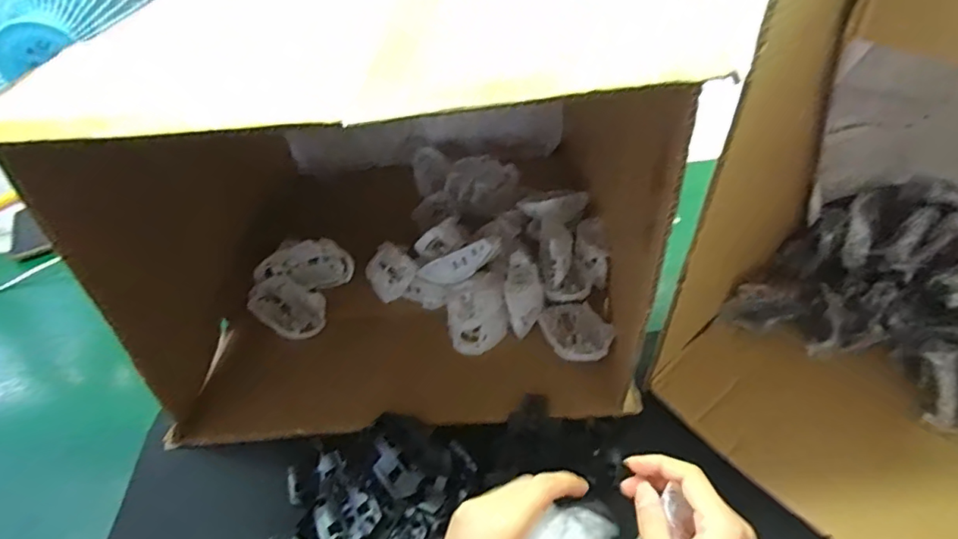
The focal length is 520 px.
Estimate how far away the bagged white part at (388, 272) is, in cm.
67.0
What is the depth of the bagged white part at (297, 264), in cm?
69.5
